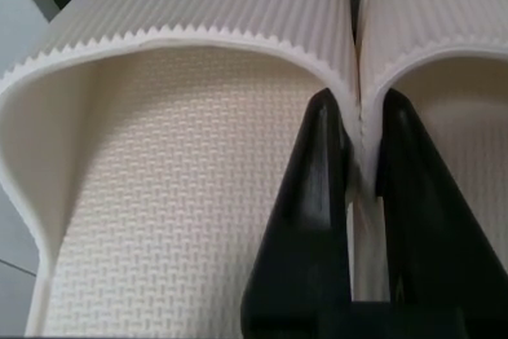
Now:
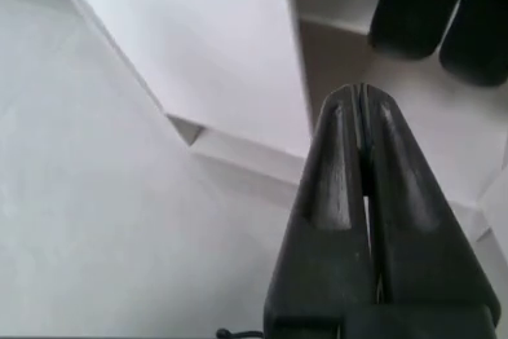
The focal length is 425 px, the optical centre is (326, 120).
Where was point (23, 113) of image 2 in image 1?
out of view
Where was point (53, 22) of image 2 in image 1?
out of view
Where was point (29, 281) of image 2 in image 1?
out of view
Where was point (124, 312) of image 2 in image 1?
out of view
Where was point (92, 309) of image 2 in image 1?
out of view
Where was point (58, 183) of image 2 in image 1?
out of view
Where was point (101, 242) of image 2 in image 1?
out of view
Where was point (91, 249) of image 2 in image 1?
out of view
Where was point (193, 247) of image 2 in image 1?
out of view
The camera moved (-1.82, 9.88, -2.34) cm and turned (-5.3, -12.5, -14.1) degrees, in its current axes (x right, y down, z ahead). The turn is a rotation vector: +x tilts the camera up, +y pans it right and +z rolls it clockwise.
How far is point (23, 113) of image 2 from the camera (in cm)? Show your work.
Same point in image 1: out of view, so can't triangulate
Depth by eye ≈ 93.0 cm
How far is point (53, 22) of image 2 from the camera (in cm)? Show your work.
Same point in image 1: out of view, so can't triangulate
Depth by eye ≈ 101.2 cm
